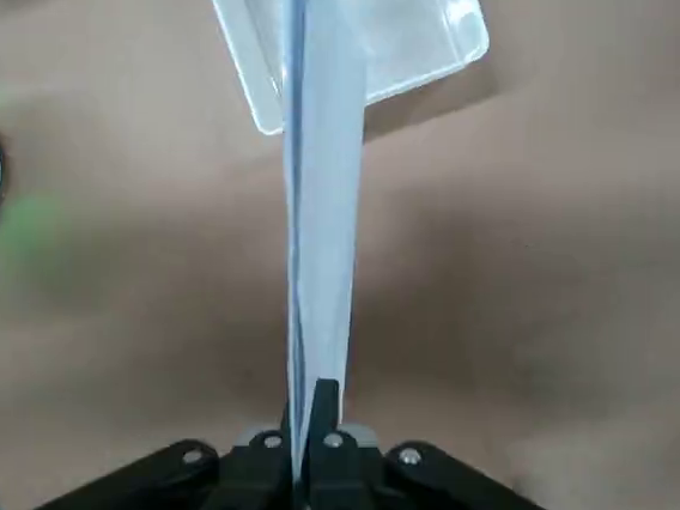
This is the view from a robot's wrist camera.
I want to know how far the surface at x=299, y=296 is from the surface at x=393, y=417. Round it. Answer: 54 centimeters
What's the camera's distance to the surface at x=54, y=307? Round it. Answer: 66 centimeters
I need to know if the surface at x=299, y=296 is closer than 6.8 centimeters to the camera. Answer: No
